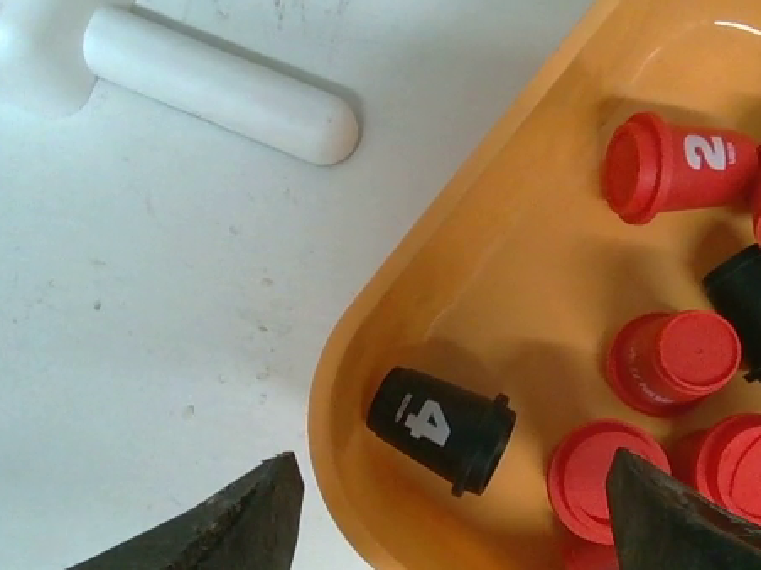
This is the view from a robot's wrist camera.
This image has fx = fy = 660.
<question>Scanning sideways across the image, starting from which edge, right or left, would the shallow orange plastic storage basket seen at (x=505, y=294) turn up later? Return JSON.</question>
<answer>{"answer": "left"}</answer>
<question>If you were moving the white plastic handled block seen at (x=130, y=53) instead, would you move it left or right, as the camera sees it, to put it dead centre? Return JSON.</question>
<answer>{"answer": "right"}</answer>
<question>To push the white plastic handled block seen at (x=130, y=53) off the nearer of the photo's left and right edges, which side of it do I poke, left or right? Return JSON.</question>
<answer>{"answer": "right"}</answer>
